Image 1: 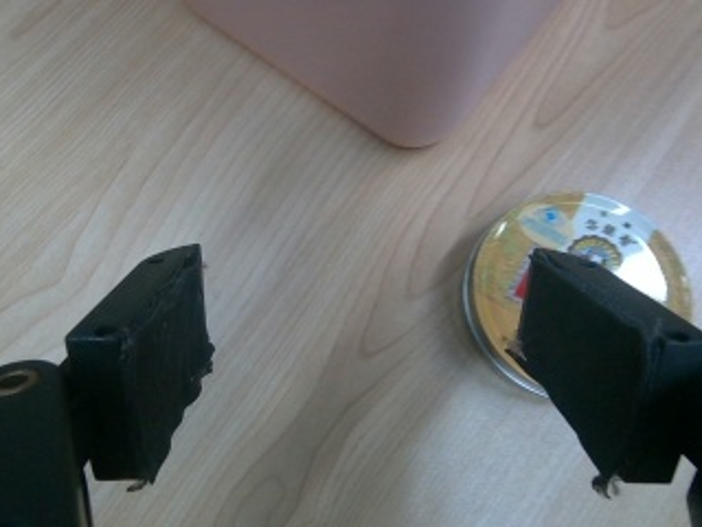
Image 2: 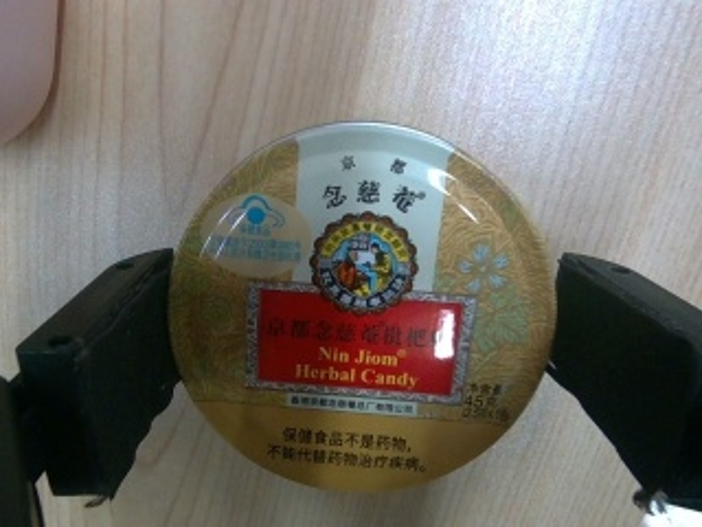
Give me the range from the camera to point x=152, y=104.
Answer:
9.9 centimeters
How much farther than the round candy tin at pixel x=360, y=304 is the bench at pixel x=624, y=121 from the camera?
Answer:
2.4 centimeters
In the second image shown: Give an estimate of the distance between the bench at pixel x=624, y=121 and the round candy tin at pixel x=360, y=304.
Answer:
6.9 centimeters
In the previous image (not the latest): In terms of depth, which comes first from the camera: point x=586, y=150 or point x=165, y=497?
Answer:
point x=165, y=497
